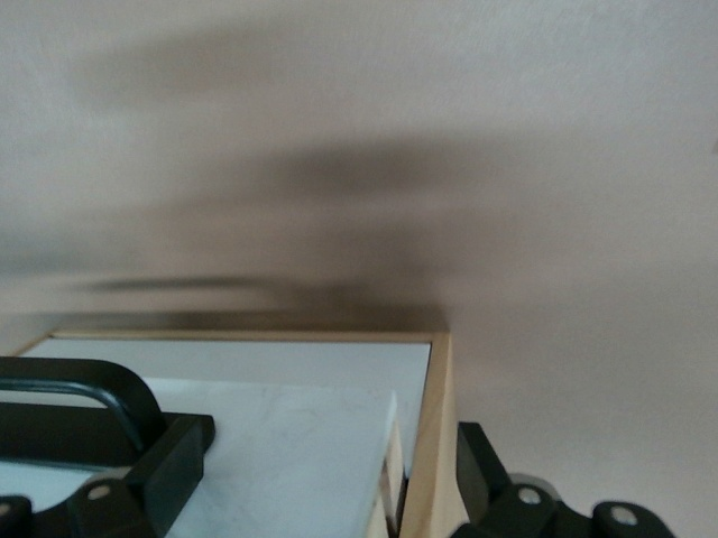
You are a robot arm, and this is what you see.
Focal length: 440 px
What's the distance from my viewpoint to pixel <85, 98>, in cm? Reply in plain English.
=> Pixel <85, 98> is at a depth of 27.6cm.
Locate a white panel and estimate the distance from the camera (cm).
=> <281, 437>, 17.2cm
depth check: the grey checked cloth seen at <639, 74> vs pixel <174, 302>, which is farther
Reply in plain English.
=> This photo doesn't show any grey checked cloth.
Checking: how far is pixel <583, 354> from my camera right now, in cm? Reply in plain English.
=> Along the camera's viewing axis, pixel <583, 354> is 27.0cm out.
